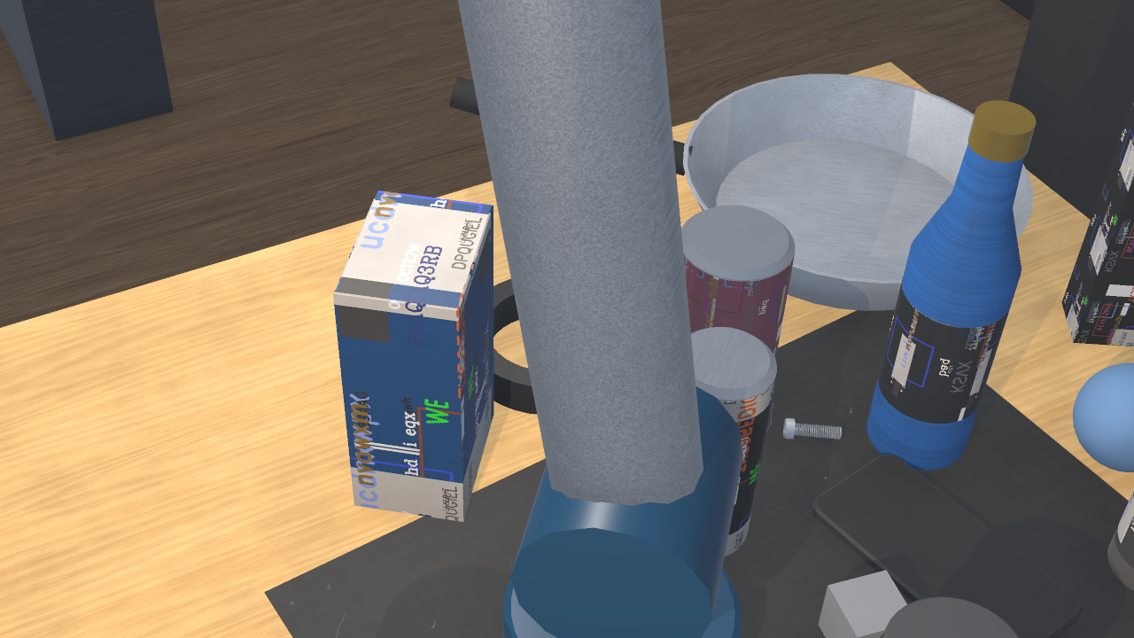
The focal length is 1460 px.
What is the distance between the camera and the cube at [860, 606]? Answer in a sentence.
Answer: Relative to the camera, the cube at [860, 606] sits at a depth of 74.9cm.
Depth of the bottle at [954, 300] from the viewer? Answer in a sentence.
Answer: Relative to the camera, the bottle at [954, 300] sits at a depth of 77.7cm.
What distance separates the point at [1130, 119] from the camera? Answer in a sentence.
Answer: From the viewpoint of this photo, the point at [1130, 119] is 87.4cm away.
